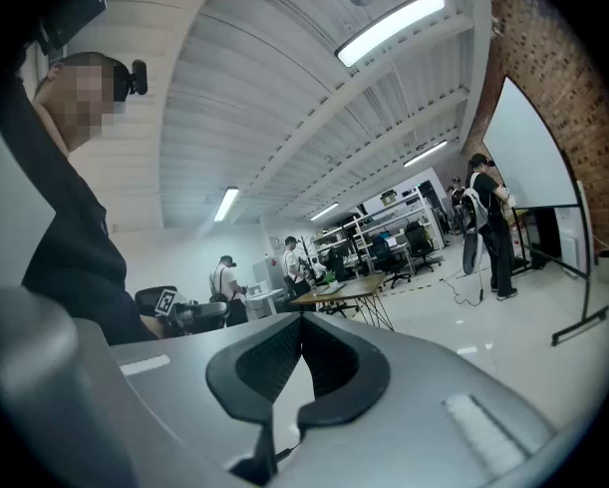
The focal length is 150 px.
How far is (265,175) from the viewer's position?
95.37 inches

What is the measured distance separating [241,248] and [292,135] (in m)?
2.992

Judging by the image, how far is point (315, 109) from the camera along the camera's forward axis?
1.539 m

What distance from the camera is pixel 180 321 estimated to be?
0.859 feet

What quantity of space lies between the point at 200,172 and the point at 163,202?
107.3 centimetres

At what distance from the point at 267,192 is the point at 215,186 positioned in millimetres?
1208

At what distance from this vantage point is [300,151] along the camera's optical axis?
231.1 centimetres

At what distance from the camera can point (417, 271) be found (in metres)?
3.128

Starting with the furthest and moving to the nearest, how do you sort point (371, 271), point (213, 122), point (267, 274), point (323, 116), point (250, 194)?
point (371, 271)
point (267, 274)
point (250, 194)
point (323, 116)
point (213, 122)

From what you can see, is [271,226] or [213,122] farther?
[271,226]

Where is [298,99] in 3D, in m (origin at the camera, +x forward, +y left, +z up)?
(1.338, 0.065, 1.695)

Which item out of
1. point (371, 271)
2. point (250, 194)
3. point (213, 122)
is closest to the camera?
point (213, 122)

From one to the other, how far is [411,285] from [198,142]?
13.680 ft

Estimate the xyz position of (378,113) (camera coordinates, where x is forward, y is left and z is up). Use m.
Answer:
(1.756, -1.172, 2.041)

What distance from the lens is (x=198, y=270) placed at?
9.549 feet

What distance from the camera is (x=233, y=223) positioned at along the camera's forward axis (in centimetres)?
371.4

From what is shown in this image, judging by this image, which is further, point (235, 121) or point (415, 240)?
point (415, 240)

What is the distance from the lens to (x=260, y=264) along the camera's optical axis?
11.749ft

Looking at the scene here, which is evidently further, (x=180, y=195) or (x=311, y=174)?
(x=311, y=174)

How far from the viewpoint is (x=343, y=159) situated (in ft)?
9.448

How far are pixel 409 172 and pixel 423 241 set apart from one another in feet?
6.865

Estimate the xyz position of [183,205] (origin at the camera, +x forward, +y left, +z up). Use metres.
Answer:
(2.486, 2.432, 0.767)

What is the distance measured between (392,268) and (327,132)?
9.340ft
